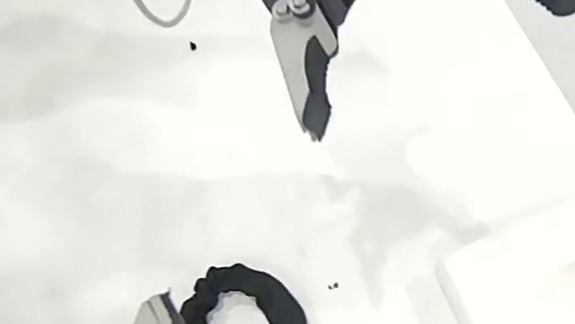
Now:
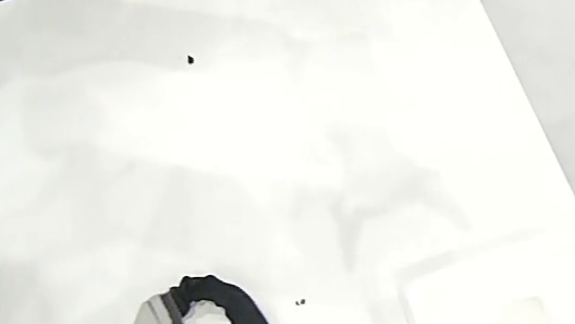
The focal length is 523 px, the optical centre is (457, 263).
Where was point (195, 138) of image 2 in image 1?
[207, 125]
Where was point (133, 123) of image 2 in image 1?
[140, 115]
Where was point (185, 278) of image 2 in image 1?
[212, 269]
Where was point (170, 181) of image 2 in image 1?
[185, 172]
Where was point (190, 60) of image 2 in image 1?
[192, 47]
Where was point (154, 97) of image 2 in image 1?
[159, 87]
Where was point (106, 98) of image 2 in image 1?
[109, 91]
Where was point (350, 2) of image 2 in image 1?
out of view
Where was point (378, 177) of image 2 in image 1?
[401, 153]
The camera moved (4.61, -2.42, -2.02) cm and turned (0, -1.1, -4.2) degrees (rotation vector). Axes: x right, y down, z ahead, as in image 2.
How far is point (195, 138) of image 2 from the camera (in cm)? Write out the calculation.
Same point in image 1: (207, 125)
Lens distortion: small
Corrected for the turn = (207, 125) rotated by (0, 1.1, 4.2) degrees = (230, 109)
Parallax in x = 230 − 195 = 35 px
Pixels from centre = 230 − 457 = -227 px
Depth = (focal length × move right − pixels from centre × move ahead) / parallax = (523 × 4.61 − (-227) × (-2.02)) / 35 = (2411.03 − 458.54) / 35 = 1952.49 / 35 = 55.8 cm
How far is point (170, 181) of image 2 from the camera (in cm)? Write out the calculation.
Same point in image 1: (185, 172)
Lens distortion: small
Corrected for the turn = (185, 172) rotated by (0, 1.1, 4.2) degrees = (205, 154)
Parallax in x = 205 − 170 = 35 px
Pixels from centre = 205 − 457 = -252 px
Depth = (focal length × move right − pixels from centre × move ahead) / parallax = (523 × 4.61 − (-252) × (-2.02)) / 35 = (2411.03 − 509.04) / 35 = 1901.99 / 35 = 54.3 cm
